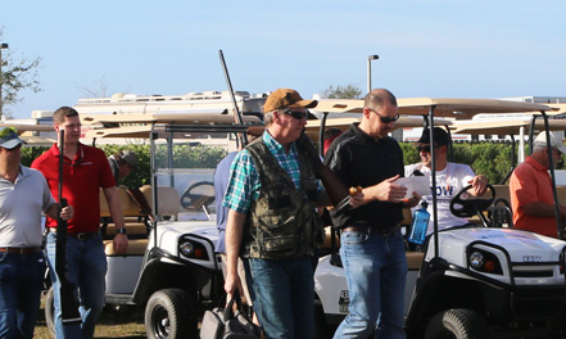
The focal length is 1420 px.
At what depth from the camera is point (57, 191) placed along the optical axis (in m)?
8.90

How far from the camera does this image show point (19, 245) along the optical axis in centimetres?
800

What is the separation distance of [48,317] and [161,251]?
0.91 metres

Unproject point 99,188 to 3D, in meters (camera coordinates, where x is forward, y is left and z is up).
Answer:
(9.13, 1.16, -0.12)

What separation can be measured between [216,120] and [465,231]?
3697mm

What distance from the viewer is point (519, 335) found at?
8457 millimetres

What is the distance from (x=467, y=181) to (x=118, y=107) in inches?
714

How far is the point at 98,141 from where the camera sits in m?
15.6

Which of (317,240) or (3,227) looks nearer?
(317,240)

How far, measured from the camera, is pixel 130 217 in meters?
13.2

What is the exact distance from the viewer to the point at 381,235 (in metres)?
7.13

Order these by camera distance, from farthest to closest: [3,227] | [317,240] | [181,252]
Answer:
[181,252], [3,227], [317,240]

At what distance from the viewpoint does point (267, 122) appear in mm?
6751

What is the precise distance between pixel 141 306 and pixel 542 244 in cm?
388

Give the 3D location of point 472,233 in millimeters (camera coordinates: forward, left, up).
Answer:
(8560, -1152, -388)

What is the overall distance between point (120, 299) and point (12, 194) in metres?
3.18

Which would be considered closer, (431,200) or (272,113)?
(272,113)

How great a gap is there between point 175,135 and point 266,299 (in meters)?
5.42

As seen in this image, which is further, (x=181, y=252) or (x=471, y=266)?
(x=181, y=252)

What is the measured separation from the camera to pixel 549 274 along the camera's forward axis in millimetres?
8403

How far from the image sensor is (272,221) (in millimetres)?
6496

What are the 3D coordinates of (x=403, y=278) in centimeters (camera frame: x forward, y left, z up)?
(726, -62, -56)

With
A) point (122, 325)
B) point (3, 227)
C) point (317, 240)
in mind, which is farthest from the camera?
point (122, 325)
